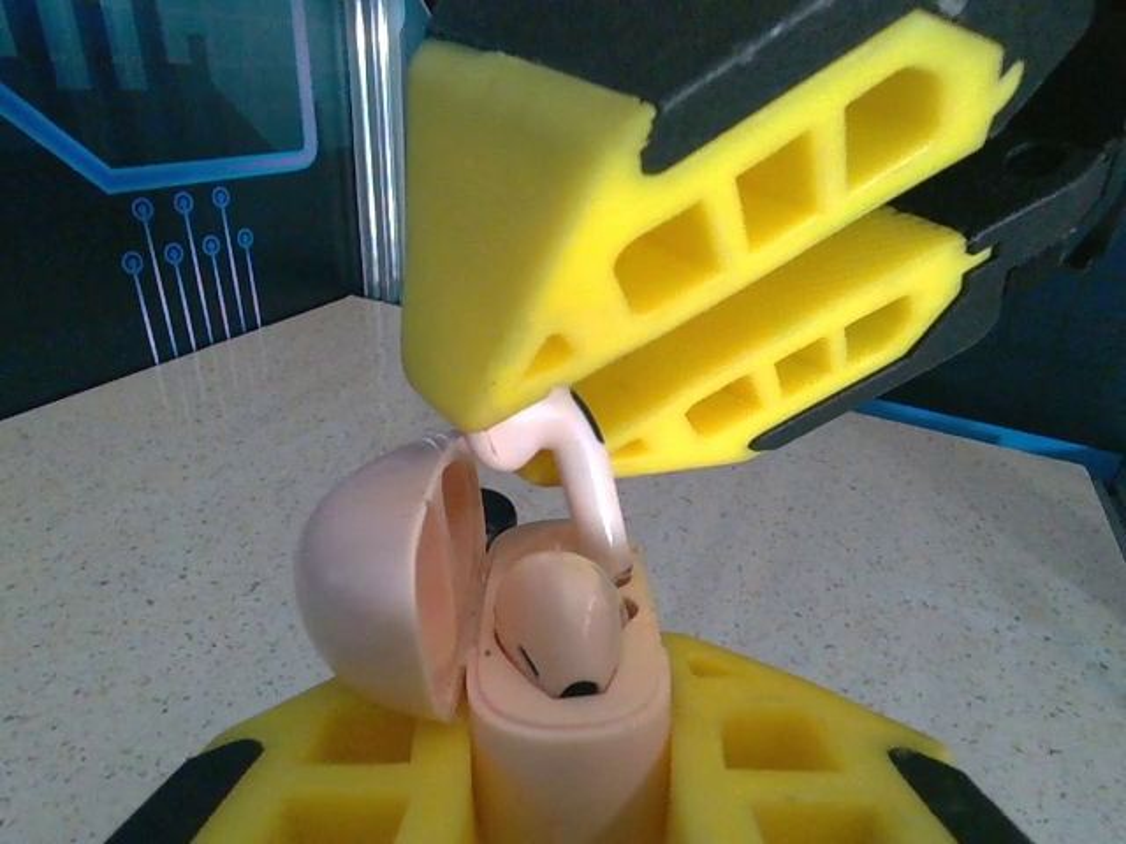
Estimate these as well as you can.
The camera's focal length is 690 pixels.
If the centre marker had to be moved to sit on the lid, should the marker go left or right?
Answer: left
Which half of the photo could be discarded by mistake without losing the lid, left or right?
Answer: right
